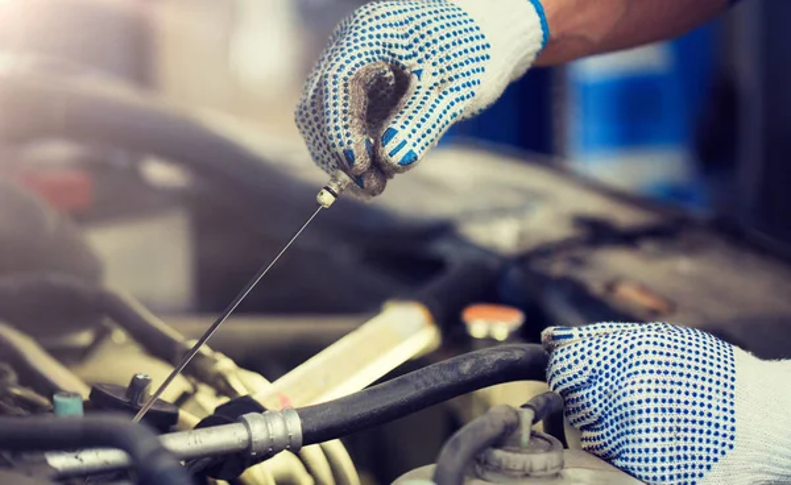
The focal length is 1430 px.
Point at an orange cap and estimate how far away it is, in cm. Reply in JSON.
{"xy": [492, 320], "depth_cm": 115.5}
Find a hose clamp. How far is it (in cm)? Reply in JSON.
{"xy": [273, 432], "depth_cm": 88.3}
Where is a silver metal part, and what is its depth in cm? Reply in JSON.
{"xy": [195, 444], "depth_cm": 86.4}
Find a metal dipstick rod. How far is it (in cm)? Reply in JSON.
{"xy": [247, 290], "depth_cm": 102.0}
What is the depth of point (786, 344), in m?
1.148
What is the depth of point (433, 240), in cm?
151.0
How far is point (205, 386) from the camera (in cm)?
106.1
